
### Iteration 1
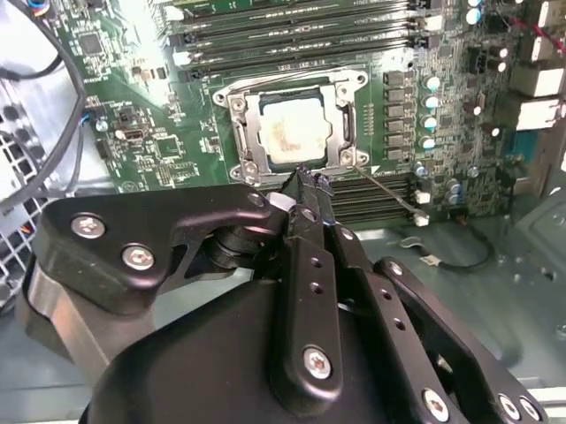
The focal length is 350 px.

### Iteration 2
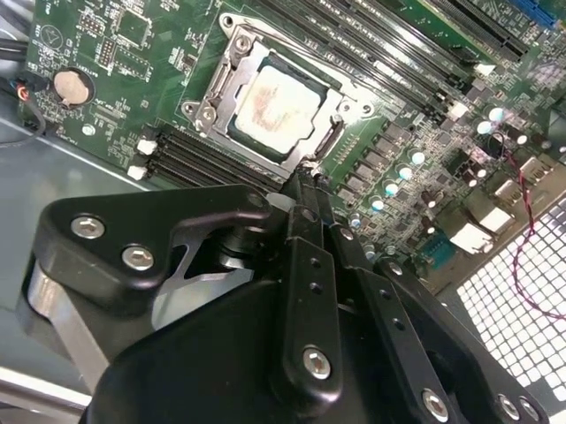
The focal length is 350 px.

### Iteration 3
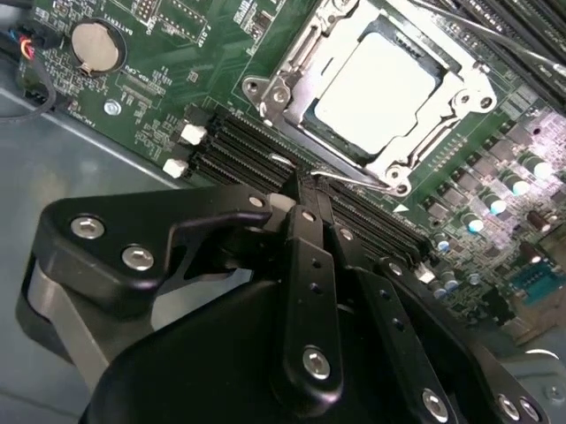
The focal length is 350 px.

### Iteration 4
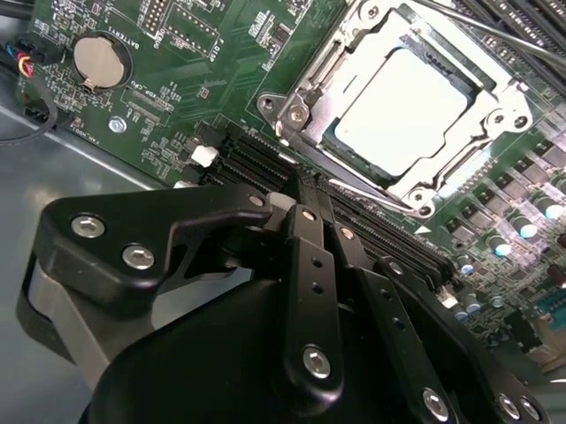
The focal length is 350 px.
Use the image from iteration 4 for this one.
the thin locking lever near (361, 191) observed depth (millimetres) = 171
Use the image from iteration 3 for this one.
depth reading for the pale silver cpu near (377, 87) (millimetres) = 153
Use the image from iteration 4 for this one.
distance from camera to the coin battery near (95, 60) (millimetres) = 139
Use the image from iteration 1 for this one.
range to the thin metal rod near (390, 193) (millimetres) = 265
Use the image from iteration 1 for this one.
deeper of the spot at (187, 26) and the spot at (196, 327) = spot at (187, 26)
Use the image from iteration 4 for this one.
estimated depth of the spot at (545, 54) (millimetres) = 134
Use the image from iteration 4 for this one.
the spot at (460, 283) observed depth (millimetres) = 181
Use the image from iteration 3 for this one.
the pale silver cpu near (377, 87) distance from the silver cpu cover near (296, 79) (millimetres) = 36
